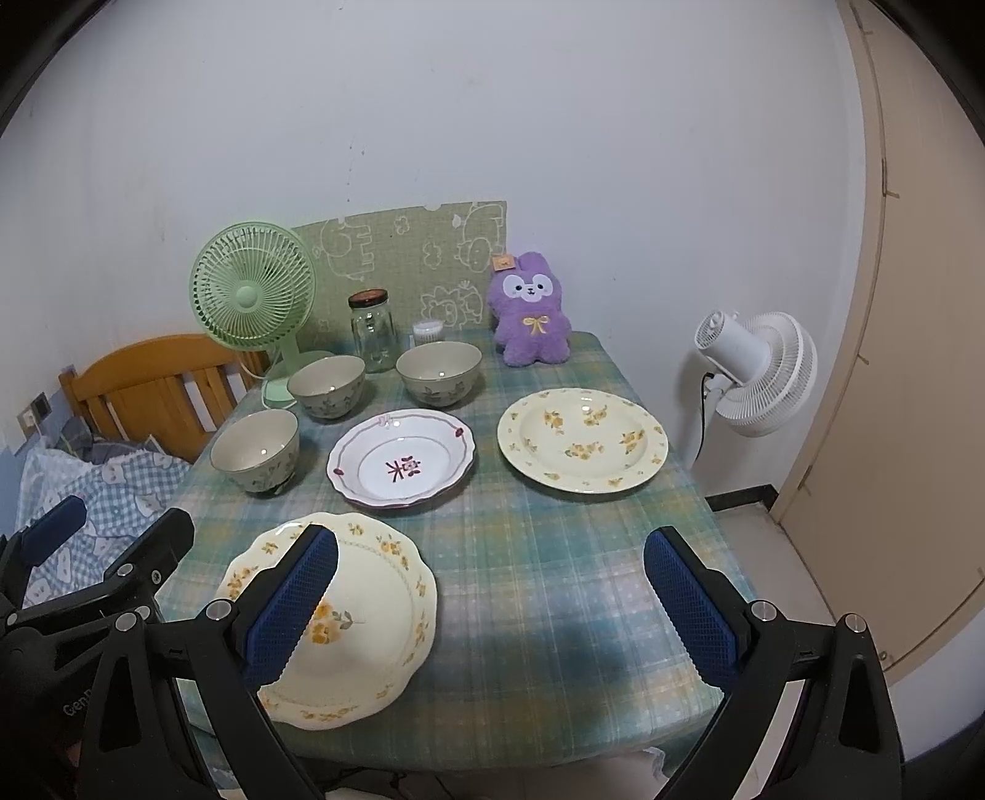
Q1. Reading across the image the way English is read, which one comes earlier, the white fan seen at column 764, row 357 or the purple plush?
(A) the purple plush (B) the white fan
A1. (A) the purple plush

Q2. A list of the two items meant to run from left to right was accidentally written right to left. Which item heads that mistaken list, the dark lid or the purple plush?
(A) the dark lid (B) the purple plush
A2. (B) the purple plush

